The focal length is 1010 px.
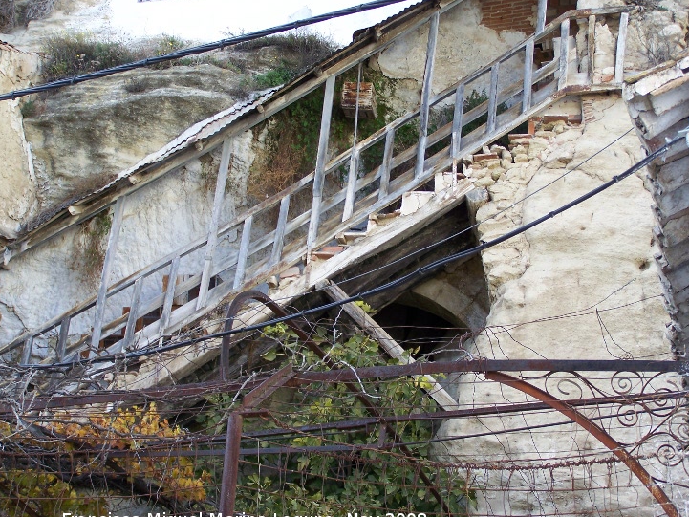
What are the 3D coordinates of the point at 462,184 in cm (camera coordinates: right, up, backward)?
(126, 79, -1076)

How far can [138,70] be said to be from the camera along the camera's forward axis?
13845 millimetres

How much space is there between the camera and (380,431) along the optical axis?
26.6 ft

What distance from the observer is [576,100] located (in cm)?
1110

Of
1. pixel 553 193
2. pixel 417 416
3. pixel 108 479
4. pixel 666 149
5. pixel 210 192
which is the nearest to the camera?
pixel 666 149

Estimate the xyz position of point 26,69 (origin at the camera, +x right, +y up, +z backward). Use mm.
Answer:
(-4270, 2539, -13570)

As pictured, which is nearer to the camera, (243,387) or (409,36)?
(243,387)

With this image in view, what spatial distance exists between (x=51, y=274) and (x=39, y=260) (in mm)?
232

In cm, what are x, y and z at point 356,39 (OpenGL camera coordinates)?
(14, 249, -1146)

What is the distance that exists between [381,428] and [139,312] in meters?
3.86

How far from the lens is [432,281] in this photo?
11832 mm

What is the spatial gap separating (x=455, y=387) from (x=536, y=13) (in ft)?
16.9

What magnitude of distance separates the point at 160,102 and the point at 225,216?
5.75 ft

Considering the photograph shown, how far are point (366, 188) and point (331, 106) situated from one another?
2.00 m

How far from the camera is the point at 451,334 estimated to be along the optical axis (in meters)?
12.5

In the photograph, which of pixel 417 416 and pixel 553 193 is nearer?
pixel 417 416

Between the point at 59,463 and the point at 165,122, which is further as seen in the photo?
the point at 165,122

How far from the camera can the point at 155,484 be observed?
29.2 ft

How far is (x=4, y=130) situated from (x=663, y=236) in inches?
358

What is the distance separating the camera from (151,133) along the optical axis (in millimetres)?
12980

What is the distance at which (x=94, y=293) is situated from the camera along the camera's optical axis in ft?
40.3

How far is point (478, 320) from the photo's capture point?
1157 cm

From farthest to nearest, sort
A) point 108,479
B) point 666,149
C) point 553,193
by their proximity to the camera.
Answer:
point 553,193 > point 108,479 > point 666,149
